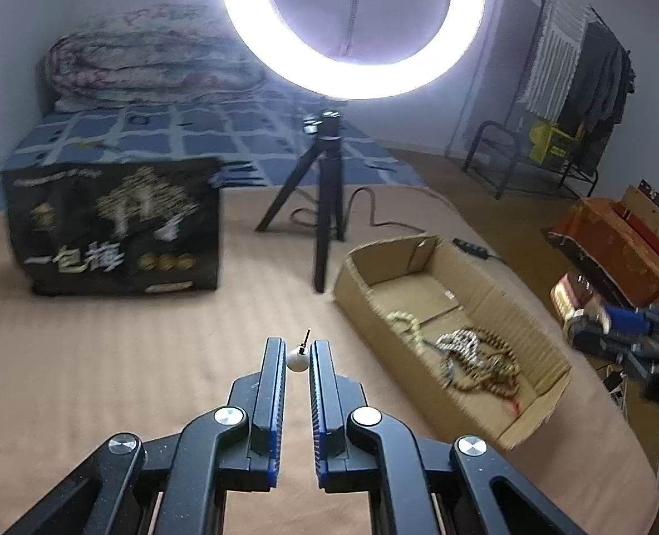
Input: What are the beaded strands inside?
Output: An open cardboard box
Input: I want to know how far the surface at x=501, y=308 is from the camera. [m] Format: JSON
Output: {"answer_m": 0.388}
Input: Let me know the depth of the surface at x=329, y=206. [m] Format: JSON
Output: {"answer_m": 0.383}
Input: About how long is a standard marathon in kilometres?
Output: A standard marathon is about 42.2 kilometres long.
Input: Pick the nearer of the pearl earring @ x=296, y=360 and the point @ x=15, y=385. Format: JSON
Output: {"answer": "pearl earring"}
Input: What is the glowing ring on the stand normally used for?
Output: Lighting for photos or videos
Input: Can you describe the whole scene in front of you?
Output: You are holding a small white bead-like object between two dark gripper fingers above a tan surface. An open cardboard box, a black package and a lit ring light on a stand are on that surface. Behind them are a bed with blue bedding and a rack with hanging clothes.
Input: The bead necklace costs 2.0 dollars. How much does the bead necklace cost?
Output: The bead necklace costs 2.0 dollars.
